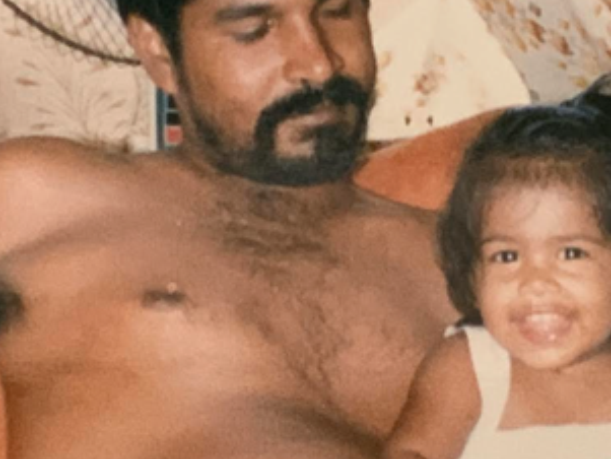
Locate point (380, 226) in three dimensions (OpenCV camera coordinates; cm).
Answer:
(7, 0, 119)

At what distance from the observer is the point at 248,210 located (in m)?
1.15

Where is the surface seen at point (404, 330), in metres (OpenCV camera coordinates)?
(0.09, 0.09, 1.11)

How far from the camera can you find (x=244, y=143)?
1159mm

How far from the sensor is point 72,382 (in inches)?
40.8

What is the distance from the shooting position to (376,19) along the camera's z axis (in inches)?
89.1

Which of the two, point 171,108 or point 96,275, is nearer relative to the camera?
point 96,275

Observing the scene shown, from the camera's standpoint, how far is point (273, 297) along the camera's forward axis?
3.57ft

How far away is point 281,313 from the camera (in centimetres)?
108

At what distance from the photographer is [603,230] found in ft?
3.36

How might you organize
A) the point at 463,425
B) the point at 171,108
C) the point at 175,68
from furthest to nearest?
the point at 171,108
the point at 175,68
the point at 463,425

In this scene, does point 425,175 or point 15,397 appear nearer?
point 15,397

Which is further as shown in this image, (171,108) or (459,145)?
(171,108)

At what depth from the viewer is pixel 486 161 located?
1.06 m

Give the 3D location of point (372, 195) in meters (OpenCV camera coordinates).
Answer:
(0.07, -0.03, 1.25)

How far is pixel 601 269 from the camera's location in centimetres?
103

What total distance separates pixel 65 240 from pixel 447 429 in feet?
1.25

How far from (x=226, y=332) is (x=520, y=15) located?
135 centimetres

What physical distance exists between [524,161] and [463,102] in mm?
1227

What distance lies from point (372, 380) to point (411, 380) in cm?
3

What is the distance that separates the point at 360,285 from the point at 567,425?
24cm

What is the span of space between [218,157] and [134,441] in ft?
0.99

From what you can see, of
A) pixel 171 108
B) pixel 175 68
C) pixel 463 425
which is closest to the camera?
pixel 463 425
